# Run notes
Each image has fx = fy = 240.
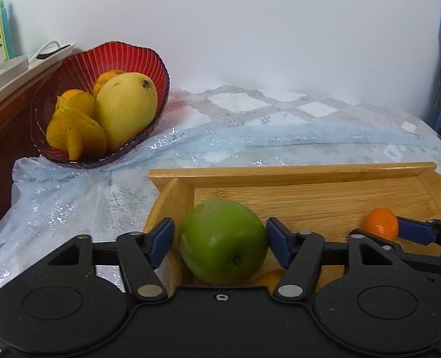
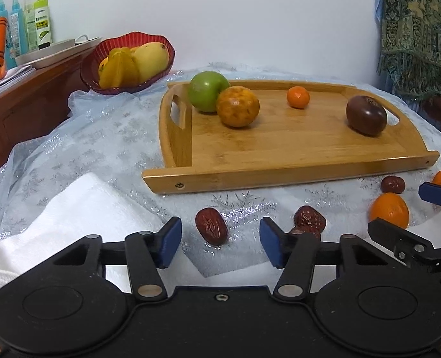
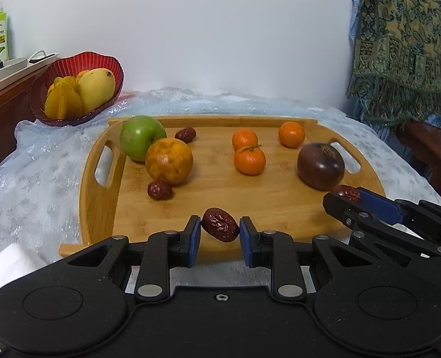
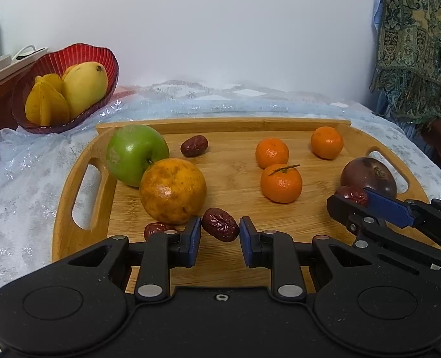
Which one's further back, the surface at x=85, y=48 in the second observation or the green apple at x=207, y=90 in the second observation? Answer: The surface at x=85, y=48 in the second observation
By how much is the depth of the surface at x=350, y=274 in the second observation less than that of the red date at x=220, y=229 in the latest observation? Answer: 8.6 cm
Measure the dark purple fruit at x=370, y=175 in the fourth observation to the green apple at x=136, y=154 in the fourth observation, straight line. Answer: ~21.1 cm
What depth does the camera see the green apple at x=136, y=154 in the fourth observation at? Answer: ~19.1 cm
